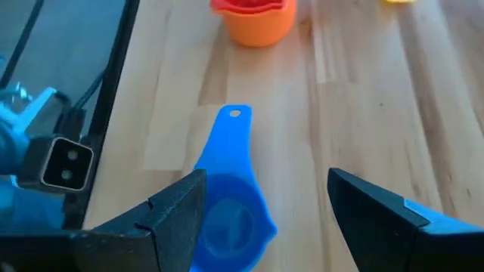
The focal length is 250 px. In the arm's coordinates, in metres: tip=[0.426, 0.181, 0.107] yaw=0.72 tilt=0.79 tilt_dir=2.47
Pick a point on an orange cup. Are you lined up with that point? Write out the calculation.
Orange cup: pixel (255, 18)
Going straight down, the gripper lands at: (282, 209)
Error right in the image ≈ -0.012 m
Error up in the image ≈ 0.166 m
Image right, in the arm's axes = (cos(yaw), sin(yaw)) = (cos(0.72), sin(0.72)) = (0.752, 0.659)
Image up, in the arm's axes = (-sin(yaw), cos(yaw)) = (-0.659, 0.752)
Move = error right × image right + error up × image up = -0.012 × (0.752, 0.659) + 0.166 × (-0.659, 0.752) = (-0.118, 0.117) m
Target = tip + move = (0.426, 0.181) + (-0.118, 0.117) = (0.308, 0.298) m
Length of the move = √((-0.118)² + 0.117²) = 0.166 m
Lined up (within 0.02 m)? 0.166 ≥ 0.02, so no
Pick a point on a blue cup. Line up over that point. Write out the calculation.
Blue cup: pixel (226, 219)
Going straight down, the gripper lands at: (282, 209)
Error right in the image ≈ -0.045 m
Error up in the image ≈ -0.009 m
Image right, in the arm's axes = (cos(yaw), sin(yaw)) = (cos(0.72), sin(0.72)) = (0.752, 0.659)
Image up, in the arm's axes = (-sin(yaw), cos(yaw)) = (-0.659, 0.752)
Move = error right × image right + error up × image up = -0.045 × (0.752, 0.659) + (-0.009) × (-0.659, 0.752) = (-0.028, -0.036) m
Target = tip + move = (0.426, 0.181) + (-0.028, -0.036) = (0.398, 0.145) m
Length of the move = √((-0.028)² + (-0.036)²) = 0.046 m
Lined up before moving (within 0.02 m)? 0.046 ≥ 0.02, so no
